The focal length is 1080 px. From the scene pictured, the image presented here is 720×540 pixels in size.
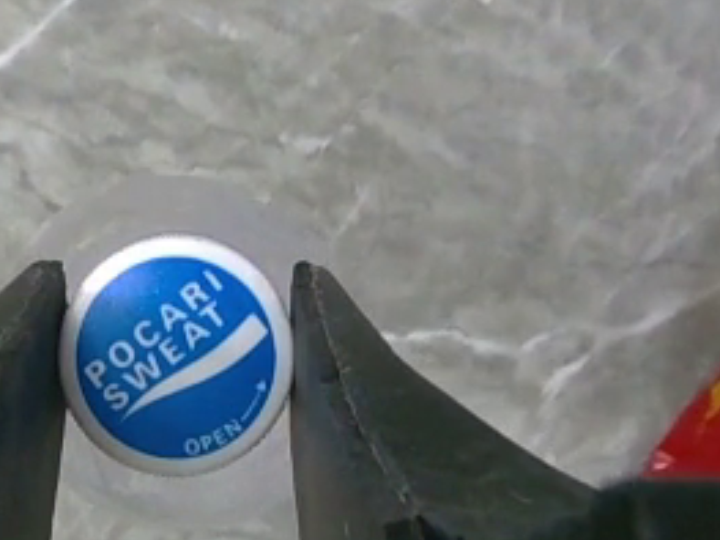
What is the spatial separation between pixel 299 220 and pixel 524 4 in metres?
0.114

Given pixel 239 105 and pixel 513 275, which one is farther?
pixel 513 275

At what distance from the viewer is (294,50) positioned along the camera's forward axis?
14.74 inches

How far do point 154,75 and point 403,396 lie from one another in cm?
28.6

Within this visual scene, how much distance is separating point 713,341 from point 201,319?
316 millimetres

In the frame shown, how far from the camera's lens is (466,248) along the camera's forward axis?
15.37 inches

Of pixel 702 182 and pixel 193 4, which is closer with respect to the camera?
pixel 193 4

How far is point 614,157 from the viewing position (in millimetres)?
402

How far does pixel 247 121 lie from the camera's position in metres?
0.371

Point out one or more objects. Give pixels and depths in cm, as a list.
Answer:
- blue cap [173,352]: 13.3 cm

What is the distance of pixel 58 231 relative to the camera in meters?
0.358

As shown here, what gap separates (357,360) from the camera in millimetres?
107

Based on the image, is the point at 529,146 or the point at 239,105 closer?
the point at 239,105

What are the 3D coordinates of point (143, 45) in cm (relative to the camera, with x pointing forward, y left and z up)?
(36.2, 7.5, 7.8)

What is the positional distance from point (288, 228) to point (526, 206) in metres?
0.086

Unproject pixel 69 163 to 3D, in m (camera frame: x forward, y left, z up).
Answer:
(0.358, 0.099, 0.036)

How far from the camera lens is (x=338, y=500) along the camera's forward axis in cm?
8.9

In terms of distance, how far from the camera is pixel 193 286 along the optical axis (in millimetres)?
133
